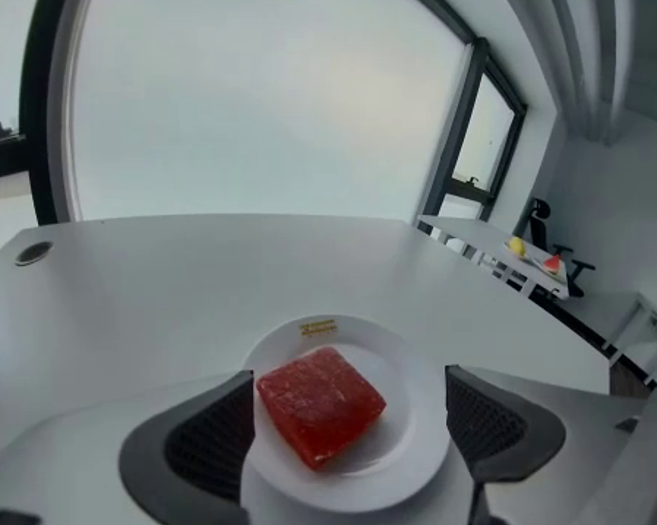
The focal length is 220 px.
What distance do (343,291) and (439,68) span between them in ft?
4.03

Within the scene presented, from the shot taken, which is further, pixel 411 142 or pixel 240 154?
pixel 411 142

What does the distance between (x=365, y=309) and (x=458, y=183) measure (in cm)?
130.4

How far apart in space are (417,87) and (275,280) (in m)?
1.09

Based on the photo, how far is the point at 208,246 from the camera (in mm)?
320

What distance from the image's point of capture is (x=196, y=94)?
518 millimetres

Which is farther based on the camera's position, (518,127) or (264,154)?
(518,127)

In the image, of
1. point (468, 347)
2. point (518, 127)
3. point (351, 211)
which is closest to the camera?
point (468, 347)

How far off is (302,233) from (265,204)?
462 millimetres

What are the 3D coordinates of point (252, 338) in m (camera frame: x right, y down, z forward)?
(-0.076, 0.074, 0.209)

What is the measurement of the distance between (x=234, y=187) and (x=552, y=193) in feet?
9.42

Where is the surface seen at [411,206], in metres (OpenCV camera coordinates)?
(0.484, -0.329, 1.214)

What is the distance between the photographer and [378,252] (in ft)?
1.38

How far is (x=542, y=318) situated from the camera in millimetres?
315

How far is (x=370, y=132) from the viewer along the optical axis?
849 mm

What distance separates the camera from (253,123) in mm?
644

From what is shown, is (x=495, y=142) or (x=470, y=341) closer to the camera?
(x=470, y=341)

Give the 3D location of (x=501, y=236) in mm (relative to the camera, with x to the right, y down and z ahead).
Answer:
(808, -127, 855)

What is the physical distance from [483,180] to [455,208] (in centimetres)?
38.7

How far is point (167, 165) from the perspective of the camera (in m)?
0.58

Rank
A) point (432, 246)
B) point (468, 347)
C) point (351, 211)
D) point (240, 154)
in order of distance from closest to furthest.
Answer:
point (468, 347) → point (432, 246) → point (240, 154) → point (351, 211)

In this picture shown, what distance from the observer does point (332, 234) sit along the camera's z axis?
1.467ft

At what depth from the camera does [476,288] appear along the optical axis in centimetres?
37.0
